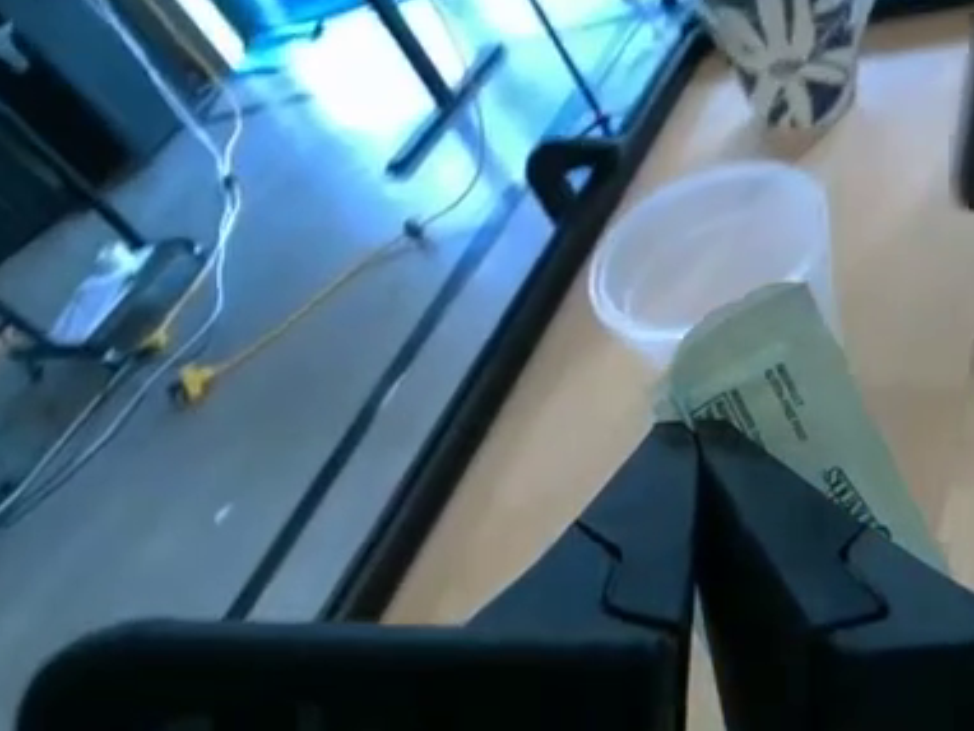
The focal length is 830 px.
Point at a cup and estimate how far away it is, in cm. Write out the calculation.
Position in the image: (781, 11)
Edge pixels: (705, 18), (863, 27)
Size in the image = √((863 − 705)² + (27 − 18)²) = 158 px
Real size ≈ 9.5 cm
Distance from the camera = focal length × real size / size in the image = 830 × 9.5 / 158 = 49.9 cm
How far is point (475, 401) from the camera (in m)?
0.46
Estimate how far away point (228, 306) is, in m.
2.83
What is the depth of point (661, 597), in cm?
6.2
